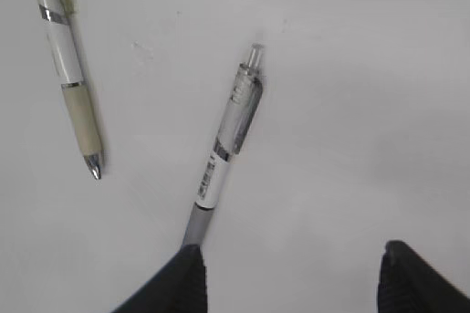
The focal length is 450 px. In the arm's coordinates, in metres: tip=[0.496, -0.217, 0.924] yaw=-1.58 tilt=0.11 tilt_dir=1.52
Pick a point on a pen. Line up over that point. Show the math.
Pen: pixel (248, 88)
Where the gripper would land: (311, 107)
Error right in the image ≈ -0.032 m
Error up in the image ≈ 0.012 m
Image right, in the arm's axes = (cos(yaw), sin(yaw)) = (cos(-1.58), sin(-1.58)) = (-0.009, -1.000)
Image up, in the arm's axes = (-sin(yaw), cos(yaw)) = (1.000, -0.009)
Move = error right * image right + error up * image up = -0.032 * (-0.009, -1.000) + 0.012 * (1.000, -0.009) = (0.012, 0.032) m
Target = tip + move = (0.496, -0.217) + (0.012, 0.032) = (0.508, -0.185) m
Length of the move = sqrt(0.012^2 + 0.032^2) = 0.034 m
Lined up to begin with (within 0.02 m)? 0.034 >= 0.02, so no
